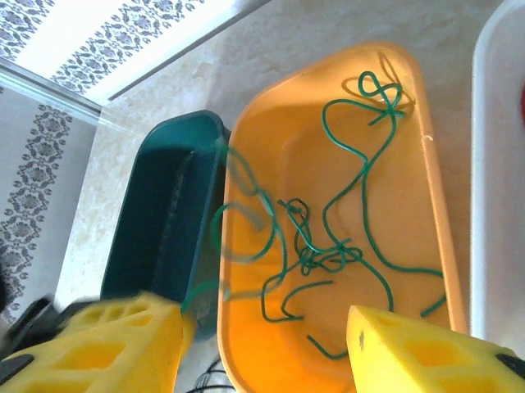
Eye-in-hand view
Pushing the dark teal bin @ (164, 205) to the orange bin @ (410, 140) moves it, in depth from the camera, closer
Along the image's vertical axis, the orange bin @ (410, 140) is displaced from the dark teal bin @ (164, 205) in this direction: up.
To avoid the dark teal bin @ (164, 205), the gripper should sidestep right.
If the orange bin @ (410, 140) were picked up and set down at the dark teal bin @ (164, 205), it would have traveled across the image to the left.
